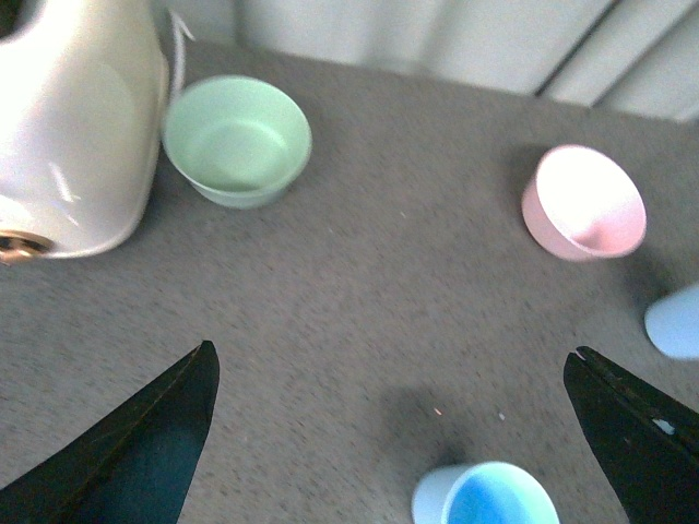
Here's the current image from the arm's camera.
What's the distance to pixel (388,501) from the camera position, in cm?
32.5 cm

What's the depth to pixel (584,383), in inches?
3.7 in

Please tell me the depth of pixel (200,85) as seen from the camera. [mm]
365 mm

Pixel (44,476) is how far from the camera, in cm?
6.1 cm

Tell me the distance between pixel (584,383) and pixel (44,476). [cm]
10.0 cm

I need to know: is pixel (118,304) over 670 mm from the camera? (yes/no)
No

